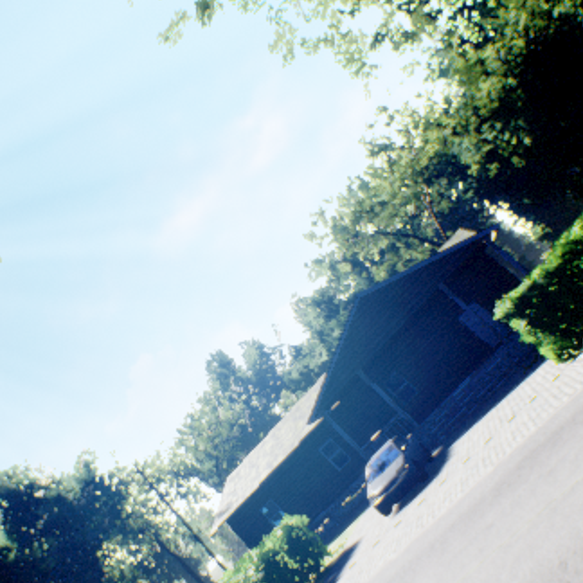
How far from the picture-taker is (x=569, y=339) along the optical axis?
14.9m

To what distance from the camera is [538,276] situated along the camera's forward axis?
50.0ft

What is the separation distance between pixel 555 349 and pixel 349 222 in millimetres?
54502

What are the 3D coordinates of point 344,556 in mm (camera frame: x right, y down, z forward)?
(1763, 9084, 19008)

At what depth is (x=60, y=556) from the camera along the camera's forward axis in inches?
2810

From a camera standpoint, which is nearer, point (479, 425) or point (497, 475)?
point (497, 475)

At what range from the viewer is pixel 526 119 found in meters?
50.4

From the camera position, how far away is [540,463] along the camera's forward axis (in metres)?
9.78

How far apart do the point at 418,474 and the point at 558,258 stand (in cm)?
769

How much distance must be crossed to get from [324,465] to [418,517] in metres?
17.2

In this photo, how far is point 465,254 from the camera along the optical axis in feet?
80.4

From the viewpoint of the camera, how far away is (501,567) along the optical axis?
287 inches

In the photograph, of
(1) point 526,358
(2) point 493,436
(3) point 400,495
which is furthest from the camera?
(1) point 526,358

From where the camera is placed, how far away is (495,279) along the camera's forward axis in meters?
28.9

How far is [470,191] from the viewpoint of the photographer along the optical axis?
214ft

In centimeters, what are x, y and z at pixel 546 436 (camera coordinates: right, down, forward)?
(469, 276, 1095)

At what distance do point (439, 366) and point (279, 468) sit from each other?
10271 mm

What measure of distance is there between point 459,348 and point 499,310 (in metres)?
13.8

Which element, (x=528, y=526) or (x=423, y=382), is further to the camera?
(x=423, y=382)

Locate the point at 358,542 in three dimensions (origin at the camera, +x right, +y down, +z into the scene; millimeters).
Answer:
(2248, 8599, 19099)

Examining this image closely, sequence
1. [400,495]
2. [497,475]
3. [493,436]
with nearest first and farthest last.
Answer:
[497,475] → [493,436] → [400,495]

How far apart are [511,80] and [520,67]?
53.5 inches

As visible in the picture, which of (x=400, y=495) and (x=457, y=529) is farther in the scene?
(x=400, y=495)
